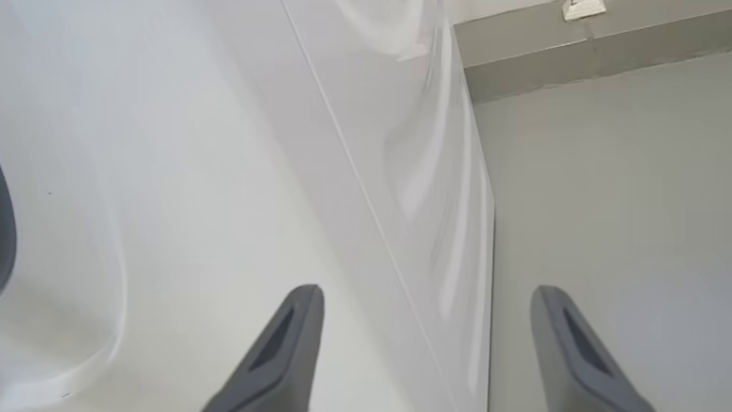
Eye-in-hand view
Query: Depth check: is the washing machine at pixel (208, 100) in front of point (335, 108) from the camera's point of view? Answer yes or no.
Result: Yes.
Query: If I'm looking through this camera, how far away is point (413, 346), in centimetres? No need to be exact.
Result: Its depth is about 28 cm.
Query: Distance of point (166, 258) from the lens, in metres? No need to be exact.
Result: It's about 0.22 m away.
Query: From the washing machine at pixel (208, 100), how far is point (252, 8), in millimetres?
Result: Somewhere around 35 mm.
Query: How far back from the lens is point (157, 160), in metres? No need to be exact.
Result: The depth is 0.19 m.
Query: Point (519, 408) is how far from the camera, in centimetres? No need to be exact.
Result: I'd estimate 44 cm.
